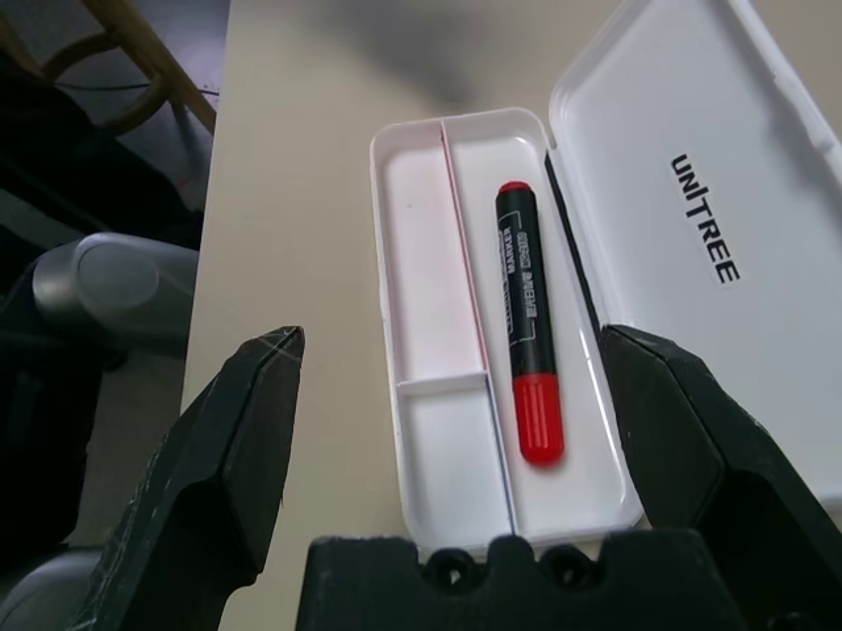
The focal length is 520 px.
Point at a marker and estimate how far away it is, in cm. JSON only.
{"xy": [530, 351], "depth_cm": 20.1}
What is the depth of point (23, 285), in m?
0.37
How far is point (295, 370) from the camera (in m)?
0.11
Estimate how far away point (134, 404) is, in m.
1.03
